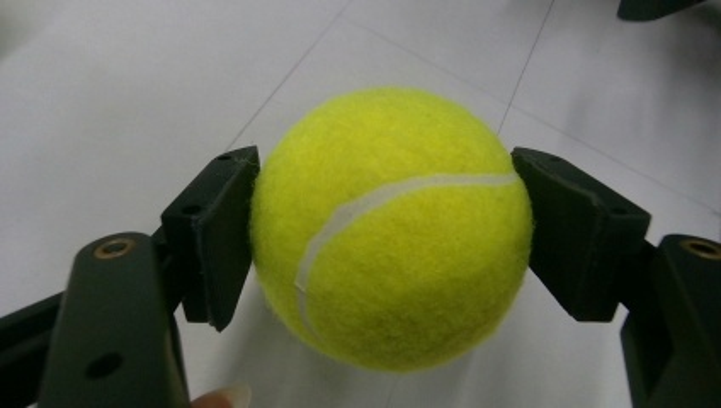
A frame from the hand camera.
The true width of the tennis ball at (391, 223) is 6.7cm.
